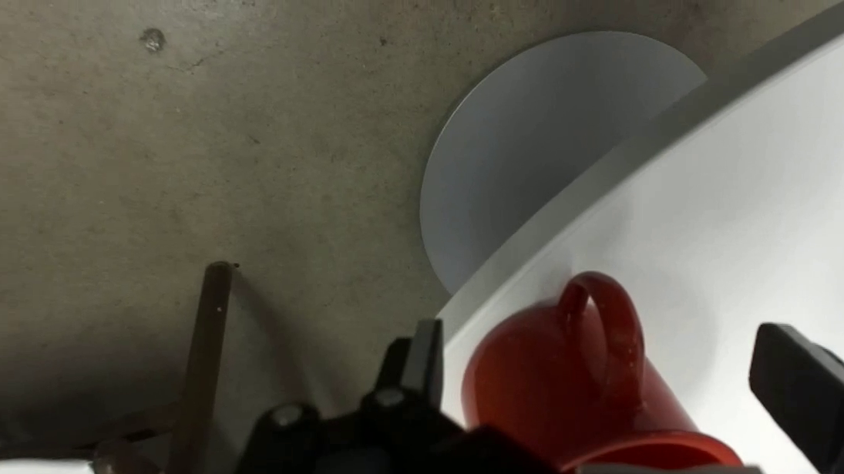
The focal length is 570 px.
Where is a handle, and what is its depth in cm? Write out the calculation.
Position in the image: (590, 284)
Edge pixels: (578, 275), (640, 390)
Size in the image = √((640 − 578)² + (390 − 275)²) = 131 px
Actual size ≈ 4.6 cm
Distance from the camera = focal length × actual size / size in the image = 570 × 4.6 / 131 = 20.0 cm
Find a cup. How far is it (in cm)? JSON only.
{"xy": [562, 384], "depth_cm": 19.4}
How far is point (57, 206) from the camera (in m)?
0.901
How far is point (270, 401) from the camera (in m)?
1.179
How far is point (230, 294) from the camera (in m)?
1.029
